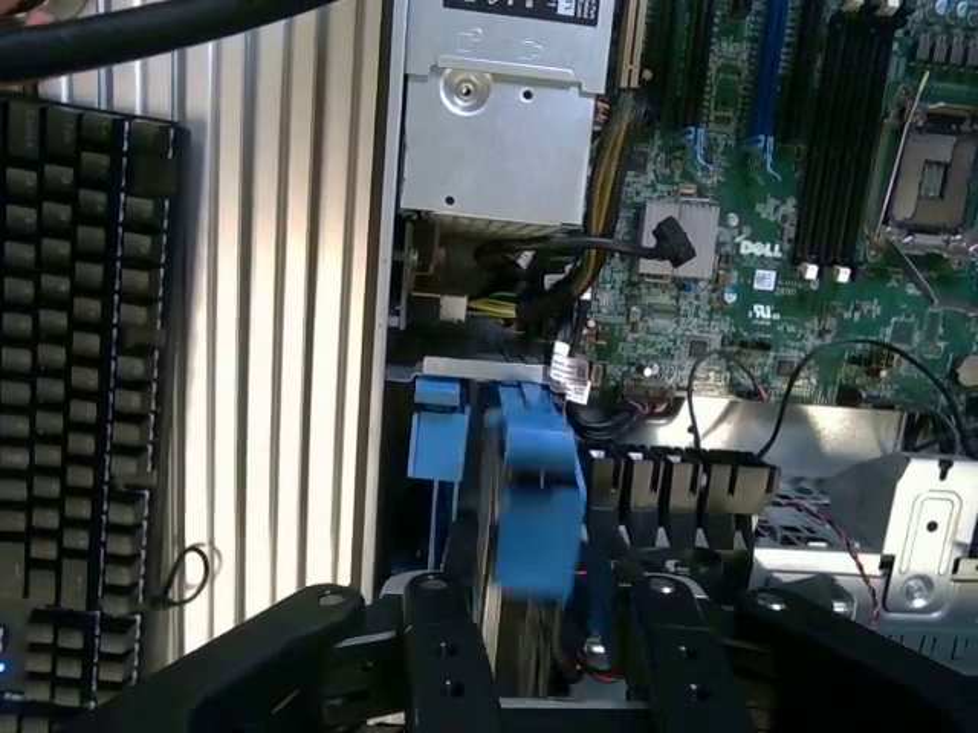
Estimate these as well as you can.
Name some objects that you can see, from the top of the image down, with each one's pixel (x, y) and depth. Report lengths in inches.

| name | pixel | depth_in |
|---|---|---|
| silver power supply | [501, 95] | 7.8 |
| black keyboard | [92, 235] | 12.7 |
| black cable connector | [674, 246] | 11.6 |
| black cable connector | [492, 254] | 11.4 |
| green motherboard | [755, 300] | 14.6 |

